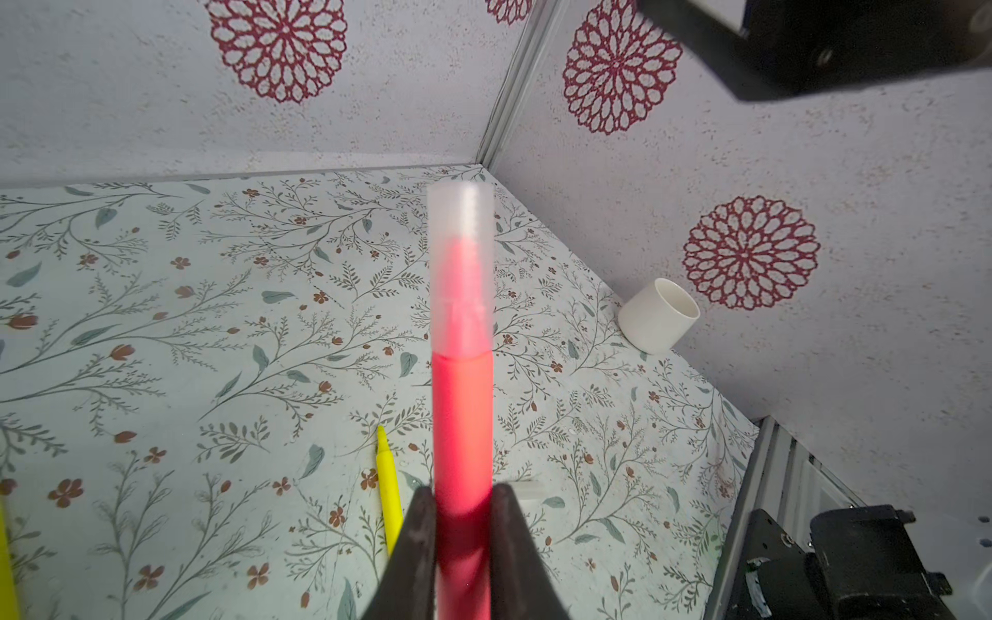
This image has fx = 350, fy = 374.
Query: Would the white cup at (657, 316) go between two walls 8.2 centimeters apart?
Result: No
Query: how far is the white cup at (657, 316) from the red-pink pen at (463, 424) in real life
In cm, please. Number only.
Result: 53.5
